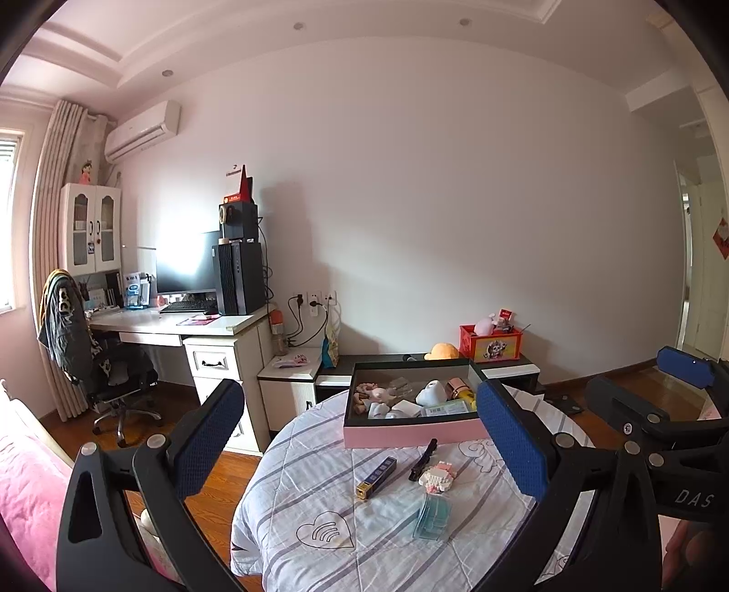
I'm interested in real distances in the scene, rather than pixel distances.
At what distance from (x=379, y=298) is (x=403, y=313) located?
17.1 centimetres

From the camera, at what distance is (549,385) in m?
1.635

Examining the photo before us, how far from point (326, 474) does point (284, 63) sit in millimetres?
2258

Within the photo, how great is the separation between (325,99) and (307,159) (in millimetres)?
453

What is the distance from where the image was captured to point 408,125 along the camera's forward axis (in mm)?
1456

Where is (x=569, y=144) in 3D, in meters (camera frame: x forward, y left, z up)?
(1.361, -1.537, 1.126)

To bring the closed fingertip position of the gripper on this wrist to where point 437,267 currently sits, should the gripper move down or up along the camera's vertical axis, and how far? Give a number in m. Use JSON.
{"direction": "up", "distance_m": 0.221}

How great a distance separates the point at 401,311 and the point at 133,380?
1.738 metres

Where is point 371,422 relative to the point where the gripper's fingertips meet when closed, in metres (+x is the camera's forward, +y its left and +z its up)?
(0.285, -0.022, -0.160)

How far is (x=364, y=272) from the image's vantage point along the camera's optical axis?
1.603 meters

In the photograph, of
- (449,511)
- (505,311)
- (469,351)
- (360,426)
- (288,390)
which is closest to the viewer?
(449,511)

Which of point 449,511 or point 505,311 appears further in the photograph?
point 505,311

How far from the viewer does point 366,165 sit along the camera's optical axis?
1.512 m

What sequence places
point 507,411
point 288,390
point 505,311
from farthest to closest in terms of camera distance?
point 505,311
point 288,390
point 507,411

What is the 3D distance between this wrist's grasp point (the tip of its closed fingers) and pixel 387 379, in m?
0.537

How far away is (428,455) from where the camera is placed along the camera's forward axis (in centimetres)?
37.1

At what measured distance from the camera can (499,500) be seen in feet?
0.867

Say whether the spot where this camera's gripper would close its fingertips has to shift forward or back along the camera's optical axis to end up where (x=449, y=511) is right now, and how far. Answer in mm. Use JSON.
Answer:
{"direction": "forward", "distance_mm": 102}

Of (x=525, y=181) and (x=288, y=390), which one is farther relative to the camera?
(x=525, y=181)

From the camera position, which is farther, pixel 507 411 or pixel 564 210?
pixel 564 210

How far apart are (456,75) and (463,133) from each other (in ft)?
1.619

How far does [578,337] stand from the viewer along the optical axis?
61.65 inches

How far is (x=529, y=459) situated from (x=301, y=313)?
162.6 centimetres

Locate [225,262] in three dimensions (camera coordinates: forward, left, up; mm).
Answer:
(1285, 658, 183)

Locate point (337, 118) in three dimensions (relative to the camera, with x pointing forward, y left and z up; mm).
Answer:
(1475, 125, 1120)

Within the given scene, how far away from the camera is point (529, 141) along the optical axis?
1400 millimetres

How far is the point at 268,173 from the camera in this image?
1552mm
